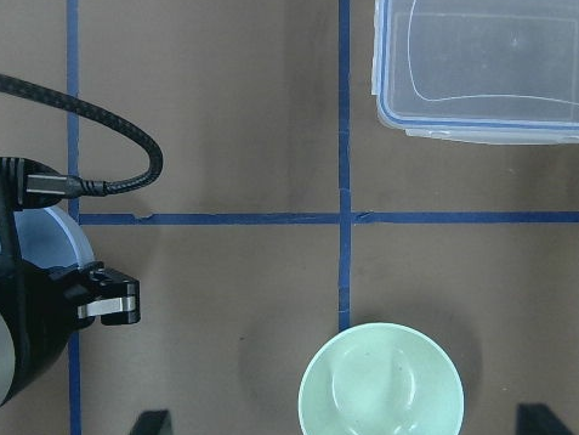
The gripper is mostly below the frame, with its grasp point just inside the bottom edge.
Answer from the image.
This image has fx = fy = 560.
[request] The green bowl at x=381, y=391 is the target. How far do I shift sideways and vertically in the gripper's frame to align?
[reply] right 0.061m, down 0.135m
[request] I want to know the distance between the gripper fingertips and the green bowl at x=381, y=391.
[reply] approx. 0.361m
